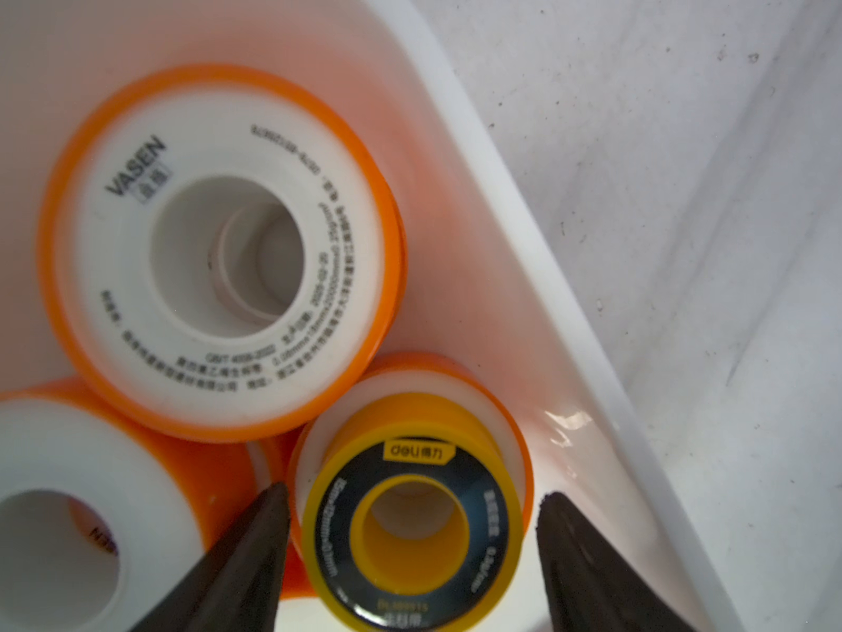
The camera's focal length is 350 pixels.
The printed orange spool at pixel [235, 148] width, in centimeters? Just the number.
7
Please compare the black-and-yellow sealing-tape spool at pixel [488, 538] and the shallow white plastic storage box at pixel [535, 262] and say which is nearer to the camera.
shallow white plastic storage box
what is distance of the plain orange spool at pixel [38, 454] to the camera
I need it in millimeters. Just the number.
73
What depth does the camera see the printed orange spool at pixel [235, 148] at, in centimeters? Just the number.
7
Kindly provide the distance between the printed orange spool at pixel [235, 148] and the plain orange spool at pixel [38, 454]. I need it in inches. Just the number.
3
